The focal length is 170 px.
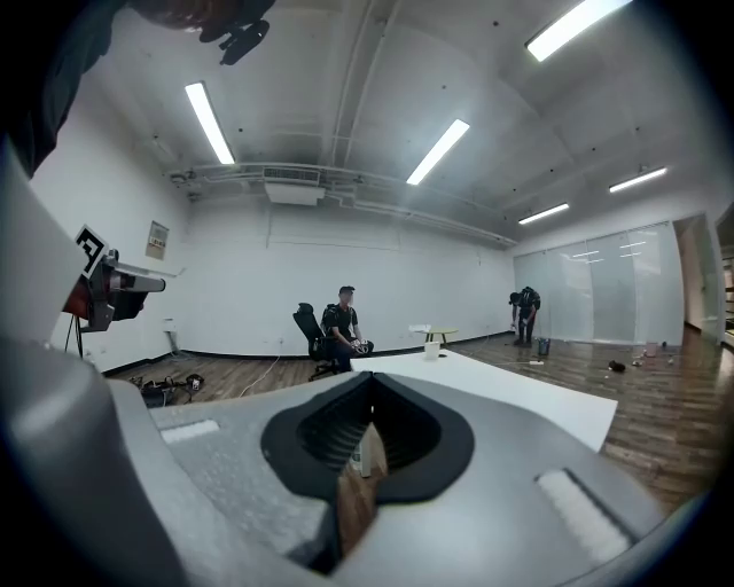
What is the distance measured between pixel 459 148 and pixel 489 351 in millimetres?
3539

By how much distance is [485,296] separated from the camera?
12.382 ft

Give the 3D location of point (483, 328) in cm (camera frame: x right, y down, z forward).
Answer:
(258.0, 85.3, 372.1)

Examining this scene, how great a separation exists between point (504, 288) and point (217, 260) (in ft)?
20.50

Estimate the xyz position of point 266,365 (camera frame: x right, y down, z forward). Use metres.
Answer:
(-1.652, 1.104, 2.287)

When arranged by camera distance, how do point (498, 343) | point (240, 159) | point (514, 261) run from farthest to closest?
point (514, 261) → point (498, 343) → point (240, 159)

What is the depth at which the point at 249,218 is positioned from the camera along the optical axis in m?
2.47

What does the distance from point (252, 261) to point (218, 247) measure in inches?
28.44

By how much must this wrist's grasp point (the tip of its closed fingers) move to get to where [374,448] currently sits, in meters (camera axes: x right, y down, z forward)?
(0.002, 0.975, 0.811)

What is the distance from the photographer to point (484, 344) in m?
3.25

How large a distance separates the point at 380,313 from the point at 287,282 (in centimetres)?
166.9

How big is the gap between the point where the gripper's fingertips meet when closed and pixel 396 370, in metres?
0.64

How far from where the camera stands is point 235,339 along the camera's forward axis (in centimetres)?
235.1

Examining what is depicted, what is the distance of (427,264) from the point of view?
3.39 m

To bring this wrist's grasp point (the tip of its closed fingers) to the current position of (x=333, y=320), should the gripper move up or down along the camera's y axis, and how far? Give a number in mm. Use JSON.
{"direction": "down", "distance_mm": 284}

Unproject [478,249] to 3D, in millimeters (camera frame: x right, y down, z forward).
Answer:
(2523, -1059, 3811)

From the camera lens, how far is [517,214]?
3.51 m

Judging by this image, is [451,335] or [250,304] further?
[451,335]

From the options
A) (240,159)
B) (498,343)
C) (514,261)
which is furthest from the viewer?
(514,261)

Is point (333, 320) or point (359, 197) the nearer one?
point (333, 320)

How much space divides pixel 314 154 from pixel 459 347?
4.25m

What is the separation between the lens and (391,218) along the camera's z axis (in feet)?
10.57

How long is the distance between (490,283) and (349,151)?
4.07 meters

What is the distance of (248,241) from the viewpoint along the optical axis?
247.2cm

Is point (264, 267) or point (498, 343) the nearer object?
point (264, 267)

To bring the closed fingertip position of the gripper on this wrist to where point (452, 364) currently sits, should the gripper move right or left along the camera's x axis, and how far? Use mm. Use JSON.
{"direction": "right", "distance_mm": 356}

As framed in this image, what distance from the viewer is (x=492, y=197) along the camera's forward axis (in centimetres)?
327.6
